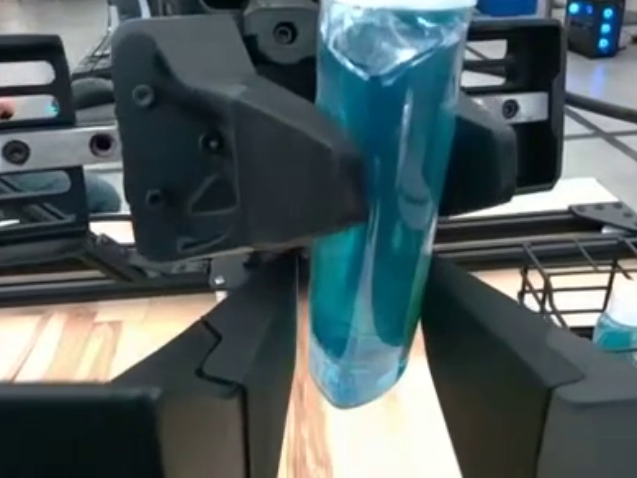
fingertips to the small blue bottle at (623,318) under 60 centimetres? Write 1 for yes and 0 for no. 1
